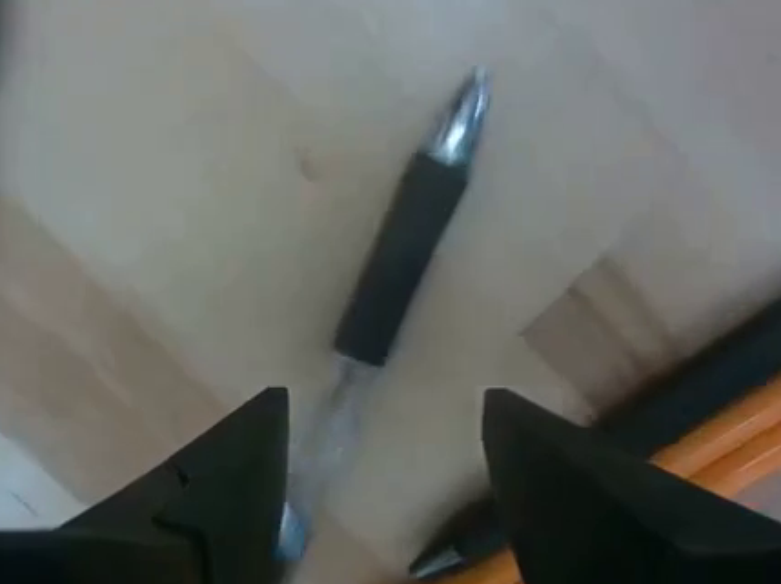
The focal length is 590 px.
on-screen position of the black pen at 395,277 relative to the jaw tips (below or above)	Above.
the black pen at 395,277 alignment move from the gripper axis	Right by 0.1cm, up by 2.3cm.
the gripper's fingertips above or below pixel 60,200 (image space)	Below.
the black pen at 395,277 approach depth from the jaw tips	0.9cm.
